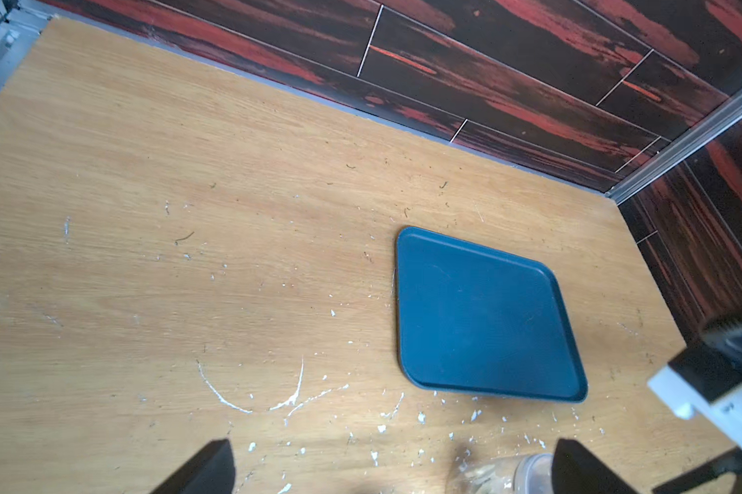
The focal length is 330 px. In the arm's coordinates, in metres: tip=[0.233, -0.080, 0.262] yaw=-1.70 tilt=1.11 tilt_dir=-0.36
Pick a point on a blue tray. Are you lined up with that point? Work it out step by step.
Blue tray: pixel (481, 318)
Going straight down, the gripper lands at: (265, 489)
Gap right in the image ~ 0.260 m
Gap up in the image ~ 0.199 m
Image right, in the arm's axes = (cos(yaw), sin(yaw)) = (cos(-1.70), sin(-1.70)) = (-0.129, -0.992)
Image up, in the arm's axes = (-sin(yaw), cos(yaw)) = (0.992, -0.129)
Move = gap right * image right + gap up * image up = 0.260 * (-0.129, -0.992) + 0.199 * (0.992, -0.129) = (0.164, -0.284) m
Goal = tip + move = (0.233, -0.080) + (0.164, -0.284) = (0.397, -0.364) m
Distance to move = sqrt(0.164**2 + (-0.284)**2) = 0.328 m
Lined up (within 0.02 m)? 0.328 >= 0.02, so no
